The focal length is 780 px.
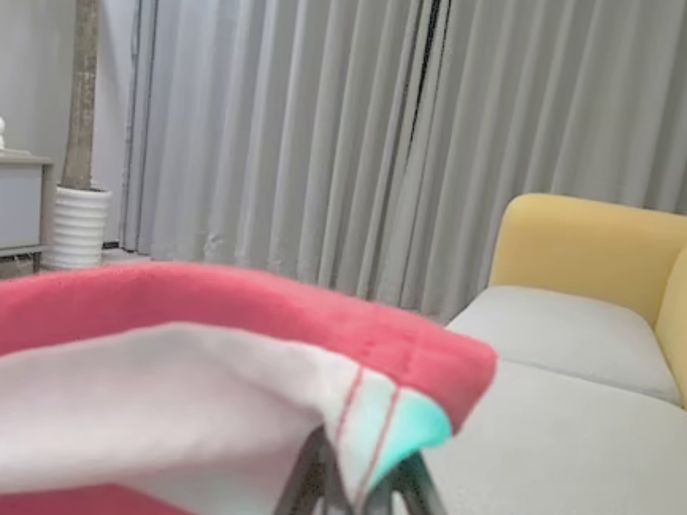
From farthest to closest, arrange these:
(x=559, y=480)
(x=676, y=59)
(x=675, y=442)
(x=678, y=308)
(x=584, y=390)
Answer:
1. (x=676, y=59)
2. (x=678, y=308)
3. (x=584, y=390)
4. (x=675, y=442)
5. (x=559, y=480)

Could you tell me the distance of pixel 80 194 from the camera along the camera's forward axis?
11.117 feet

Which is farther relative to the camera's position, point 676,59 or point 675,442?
point 676,59

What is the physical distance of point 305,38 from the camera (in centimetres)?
390.7

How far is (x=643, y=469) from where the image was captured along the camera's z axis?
1.052 metres

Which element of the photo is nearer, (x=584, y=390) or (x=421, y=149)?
(x=584, y=390)

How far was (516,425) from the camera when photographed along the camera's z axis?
113.2 cm

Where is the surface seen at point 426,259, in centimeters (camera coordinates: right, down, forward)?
(39.5, 1.4, 378.6)

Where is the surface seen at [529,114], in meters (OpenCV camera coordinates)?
(0.828, -0.624, 3.620)

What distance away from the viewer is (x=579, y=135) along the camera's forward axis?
3.559m

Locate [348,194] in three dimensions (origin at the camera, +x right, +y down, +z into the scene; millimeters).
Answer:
(24, -296, 3888)

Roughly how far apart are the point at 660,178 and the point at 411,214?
111.2 centimetres

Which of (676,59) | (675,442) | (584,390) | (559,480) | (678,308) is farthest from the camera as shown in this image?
(676,59)

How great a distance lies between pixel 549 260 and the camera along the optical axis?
278.2cm

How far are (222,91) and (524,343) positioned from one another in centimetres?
265.6

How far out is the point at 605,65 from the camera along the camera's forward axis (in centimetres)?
351.8

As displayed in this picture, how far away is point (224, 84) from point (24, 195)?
52.91 inches

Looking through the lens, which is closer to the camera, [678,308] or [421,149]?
[678,308]

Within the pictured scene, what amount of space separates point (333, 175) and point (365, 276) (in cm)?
51.2

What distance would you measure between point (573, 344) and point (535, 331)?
111 millimetres

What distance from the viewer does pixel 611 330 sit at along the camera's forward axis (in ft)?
6.953

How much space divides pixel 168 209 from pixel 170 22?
0.905m

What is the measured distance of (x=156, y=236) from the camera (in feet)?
13.585
